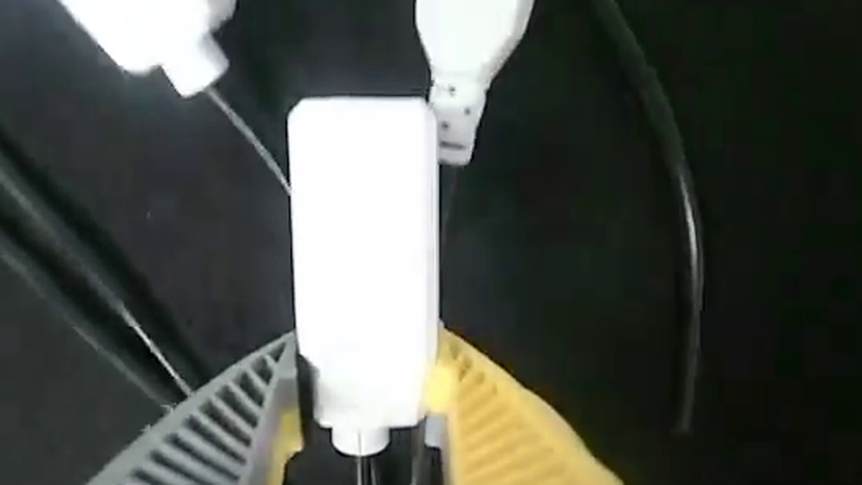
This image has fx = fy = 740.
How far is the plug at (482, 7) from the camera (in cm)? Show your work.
Real size ≈ 1.9 cm
Endpoints: (415, 17), (533, 0)
Size in pixels = sqrt((533 - 415)^2 + (17 - 0)^2) = 119 px
Depth = focal length * real size / size in pixels = 740 * 1.9 / 119 = 11.8 cm
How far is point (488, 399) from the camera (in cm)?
10.9
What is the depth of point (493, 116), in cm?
14.0
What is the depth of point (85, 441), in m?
0.169
